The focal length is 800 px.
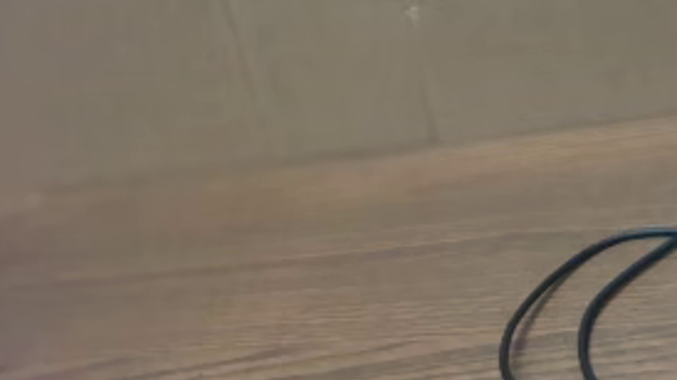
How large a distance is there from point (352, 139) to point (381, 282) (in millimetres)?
214

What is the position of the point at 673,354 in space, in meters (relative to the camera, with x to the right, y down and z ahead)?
(0.160, 0.080, 0.365)

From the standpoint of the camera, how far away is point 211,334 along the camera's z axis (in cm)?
50.6

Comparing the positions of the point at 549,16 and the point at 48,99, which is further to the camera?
the point at 48,99

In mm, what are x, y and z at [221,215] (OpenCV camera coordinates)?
(-86, 19, 654)

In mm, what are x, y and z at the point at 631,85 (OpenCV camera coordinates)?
(226, -81, 589)

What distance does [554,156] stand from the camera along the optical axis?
23.05 inches

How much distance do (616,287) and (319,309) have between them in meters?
0.17

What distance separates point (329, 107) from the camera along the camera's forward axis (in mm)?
682

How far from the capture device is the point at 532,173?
0.57 m

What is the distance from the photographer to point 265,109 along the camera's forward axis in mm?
703

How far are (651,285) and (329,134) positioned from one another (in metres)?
0.34

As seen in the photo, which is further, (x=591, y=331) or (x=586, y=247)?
(x=586, y=247)

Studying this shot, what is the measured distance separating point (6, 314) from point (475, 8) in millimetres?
392

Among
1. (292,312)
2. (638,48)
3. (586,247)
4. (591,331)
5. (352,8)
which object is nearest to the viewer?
(591,331)

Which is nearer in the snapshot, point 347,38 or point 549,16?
point 549,16

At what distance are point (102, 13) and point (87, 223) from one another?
0.17 m

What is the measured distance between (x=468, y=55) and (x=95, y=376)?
0.34 metres

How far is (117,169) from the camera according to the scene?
77.7cm

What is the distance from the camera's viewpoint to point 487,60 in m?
0.62

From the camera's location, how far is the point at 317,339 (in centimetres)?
46.6

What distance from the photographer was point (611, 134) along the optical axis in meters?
0.59

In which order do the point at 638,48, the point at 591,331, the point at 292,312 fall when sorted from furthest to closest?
the point at 638,48 → the point at 292,312 → the point at 591,331
